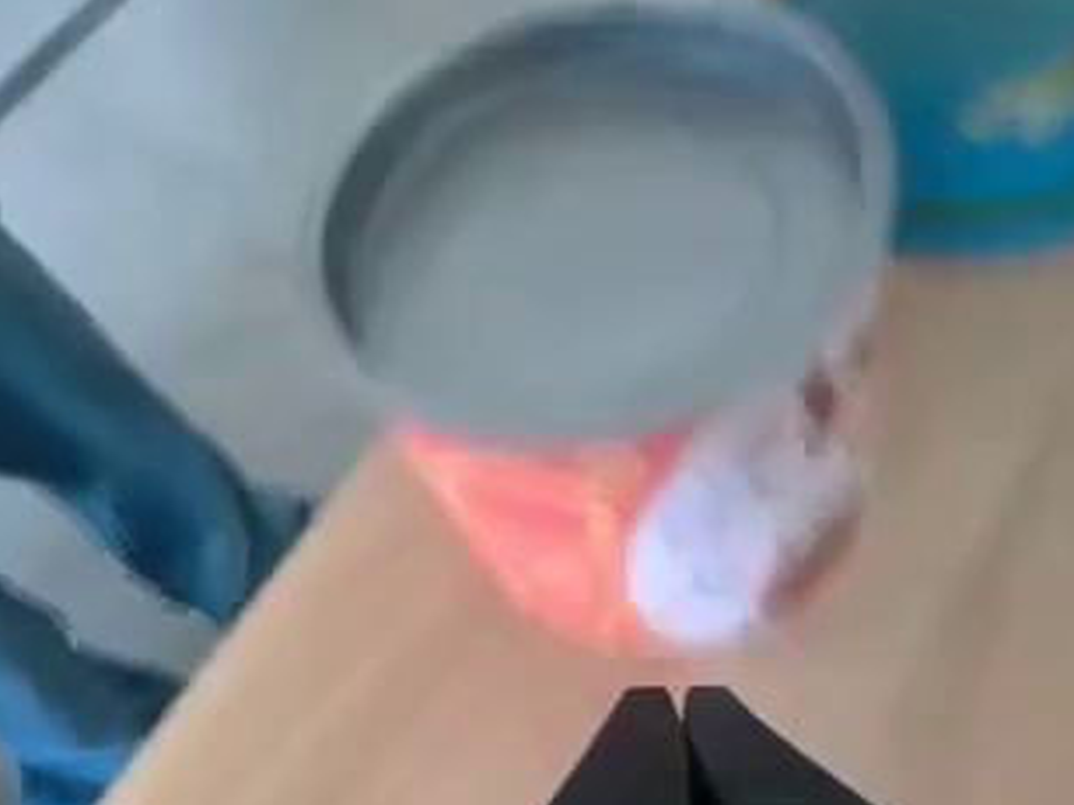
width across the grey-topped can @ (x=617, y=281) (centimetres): 5
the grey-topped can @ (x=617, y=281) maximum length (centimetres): 8
